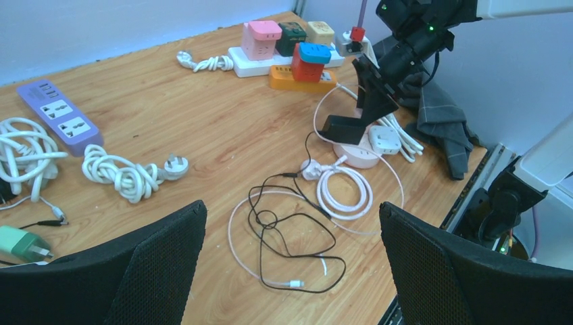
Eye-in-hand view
<question>tcp to the plug @ (22, 244) along the approach axis, how far
(Unit: mm)</question>
<answer>57mm</answer>
<question>For alignment with the plug @ (22, 244), is a rightward move of the end effector required? Reply YES or NO.</question>
<answer>NO</answer>
